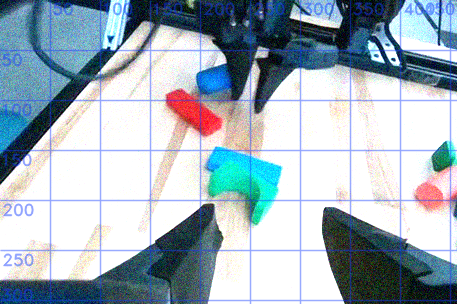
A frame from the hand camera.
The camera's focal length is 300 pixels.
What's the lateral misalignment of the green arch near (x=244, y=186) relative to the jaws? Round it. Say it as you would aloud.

one centimetre to the left

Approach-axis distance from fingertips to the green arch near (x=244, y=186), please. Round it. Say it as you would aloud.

seventeen centimetres

